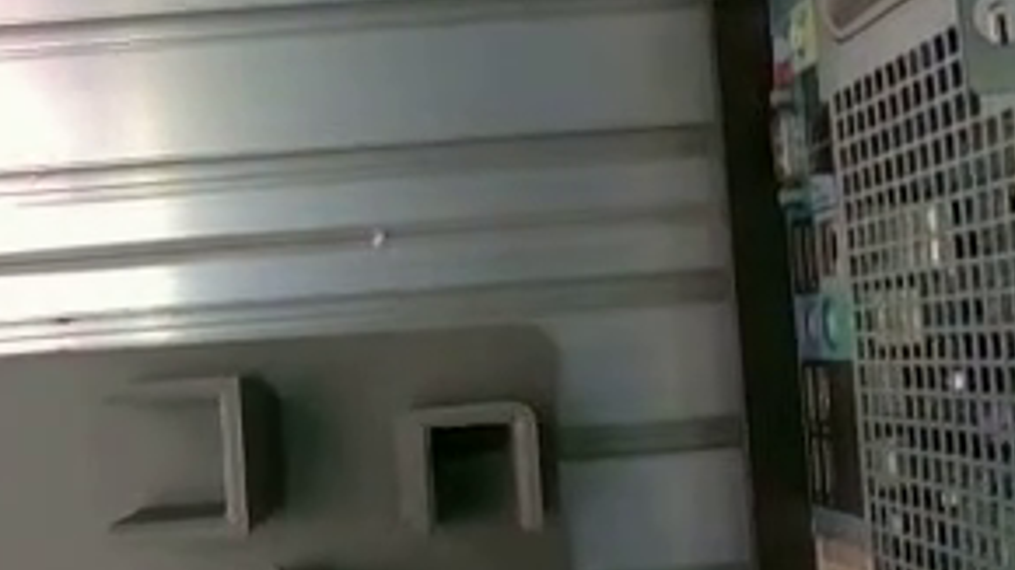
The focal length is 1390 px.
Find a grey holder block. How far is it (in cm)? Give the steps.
Pixel: (467, 456)
Endpoints: (401, 470), (541, 465)
Apparent size = √((541 - 401)² + (470 - 465)²) = 140 px
Physical size ≈ 3.3 cm
Distance from the camera = focal length · physical size / apparent size = 1390 · 3.3 / 140 = 32.8 cm
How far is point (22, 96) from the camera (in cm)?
37.1
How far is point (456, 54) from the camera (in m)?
0.371
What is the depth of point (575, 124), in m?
0.372
